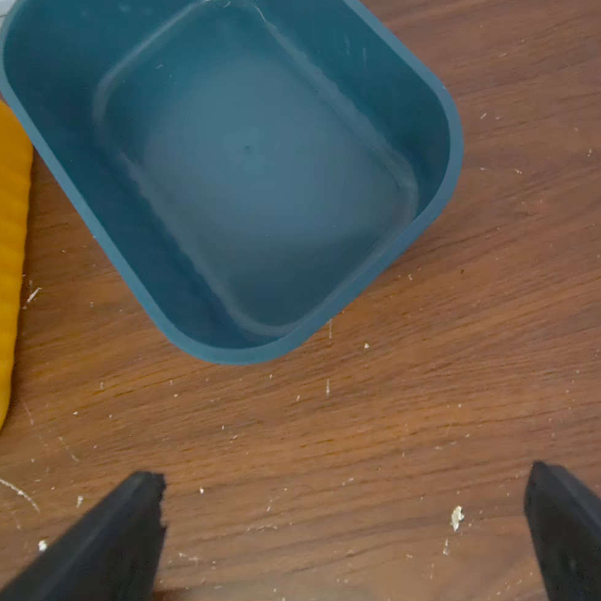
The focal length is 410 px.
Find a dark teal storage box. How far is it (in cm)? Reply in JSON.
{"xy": [242, 129], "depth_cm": 26.9}
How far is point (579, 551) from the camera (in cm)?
7.5
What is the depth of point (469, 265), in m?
0.239
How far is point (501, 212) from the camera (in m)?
0.245
